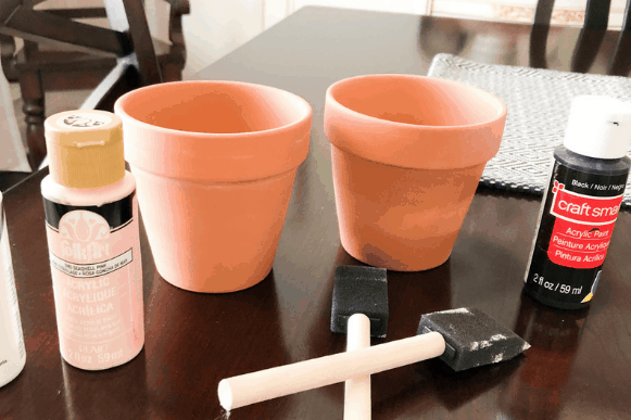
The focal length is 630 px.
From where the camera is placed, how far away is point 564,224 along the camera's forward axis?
0.42 meters

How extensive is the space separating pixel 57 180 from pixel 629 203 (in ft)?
1.71

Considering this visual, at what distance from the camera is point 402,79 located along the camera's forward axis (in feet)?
1.75

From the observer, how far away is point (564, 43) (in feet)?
3.97

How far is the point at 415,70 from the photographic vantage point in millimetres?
976

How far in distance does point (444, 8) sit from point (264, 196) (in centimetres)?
224

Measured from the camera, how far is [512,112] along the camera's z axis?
80cm

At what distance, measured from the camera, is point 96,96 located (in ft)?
2.86

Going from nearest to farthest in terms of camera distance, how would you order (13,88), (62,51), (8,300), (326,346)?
(8,300) < (326,346) < (62,51) < (13,88)

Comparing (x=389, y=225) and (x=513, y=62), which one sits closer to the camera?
(x=389, y=225)

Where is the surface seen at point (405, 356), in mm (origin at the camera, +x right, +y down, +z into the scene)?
(51, 83, 352)

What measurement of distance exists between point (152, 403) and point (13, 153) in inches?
74.3

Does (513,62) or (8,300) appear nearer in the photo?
(8,300)

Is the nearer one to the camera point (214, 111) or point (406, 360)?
point (406, 360)

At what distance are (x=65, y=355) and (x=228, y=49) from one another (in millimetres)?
2543

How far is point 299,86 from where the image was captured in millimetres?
861

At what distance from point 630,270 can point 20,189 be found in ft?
1.74

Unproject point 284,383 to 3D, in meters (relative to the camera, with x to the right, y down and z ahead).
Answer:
(-0.02, 0.09, 0.31)

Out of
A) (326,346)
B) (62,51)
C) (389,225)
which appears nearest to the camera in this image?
(326,346)

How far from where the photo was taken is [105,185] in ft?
1.04

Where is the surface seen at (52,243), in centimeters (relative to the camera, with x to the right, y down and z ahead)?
(-14, 2, 32)

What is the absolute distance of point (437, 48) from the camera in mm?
1117

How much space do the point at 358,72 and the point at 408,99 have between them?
428mm
